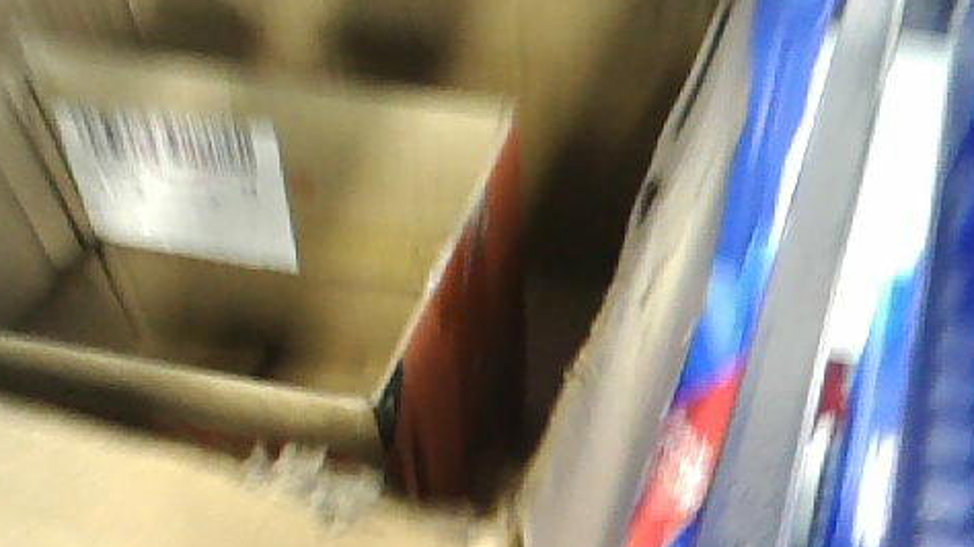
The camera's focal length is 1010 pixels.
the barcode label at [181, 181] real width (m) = 0.098
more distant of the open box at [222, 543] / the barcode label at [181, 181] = barcode label
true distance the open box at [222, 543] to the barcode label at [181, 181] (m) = 0.252
